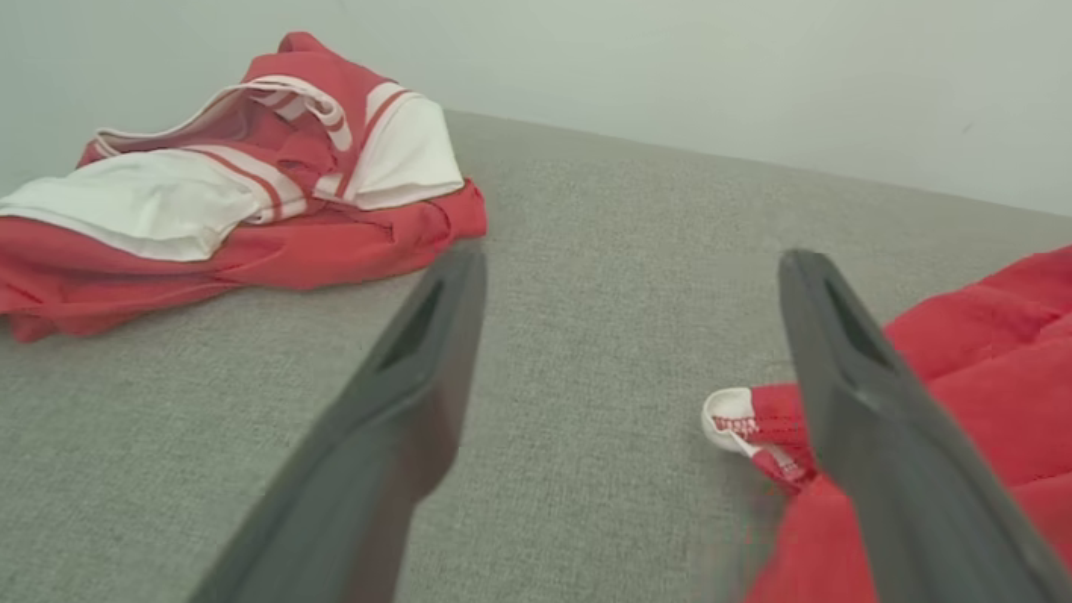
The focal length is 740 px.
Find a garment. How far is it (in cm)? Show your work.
Location: (297, 191)
Endpoints: (11, 322), (438, 109)
Size in the image = √((438 - 11)² + (322 - 109)²) = 477 px
True size ≈ 20.6 cm
Depth = focal length · true size / size in the image = 740 · 20.6 / 477 = 32.0 cm
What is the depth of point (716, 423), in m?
0.249
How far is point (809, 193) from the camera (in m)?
0.464
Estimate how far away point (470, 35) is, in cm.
67.9
